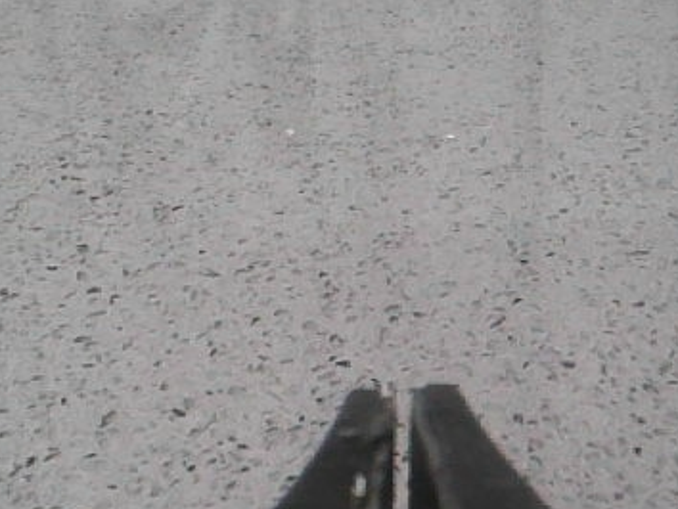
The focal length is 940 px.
(1) Quick sanity check: the surface at column 326, row 140 more than 5 inches out from the camera? Reply YES or NO.
Solution: YES
(2) Say which is more distant from the camera: the surface at column 255, row 421 or the surface at column 322, row 148.
Solution: The surface at column 322, row 148 is further away.
(3) What's the camera depth reading for the surface at column 429, row 389? Round it.
Solution: 5 inches or so.
(4) What's the distance from my viewpoint to the surface at column 236, row 490? Round it.
Solution: It's 7 inches away.
(5) What distance separates the surface at column 322, row 148 from the surface at column 429, row 389? Round it.
Solution: About 6 inches apart.
